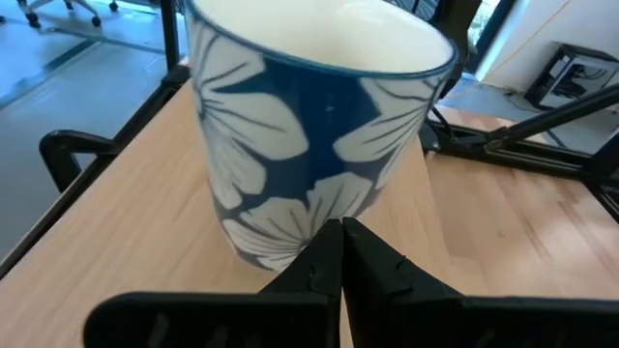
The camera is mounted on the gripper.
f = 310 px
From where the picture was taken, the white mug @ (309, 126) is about 8.2 cm away.
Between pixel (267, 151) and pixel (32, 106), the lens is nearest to pixel (267, 151).
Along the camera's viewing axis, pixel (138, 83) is 195.2 cm out.
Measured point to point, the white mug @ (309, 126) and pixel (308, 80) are 1.3 cm apart.
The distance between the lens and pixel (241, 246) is 13.2 cm.
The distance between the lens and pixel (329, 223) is 9.6 cm.
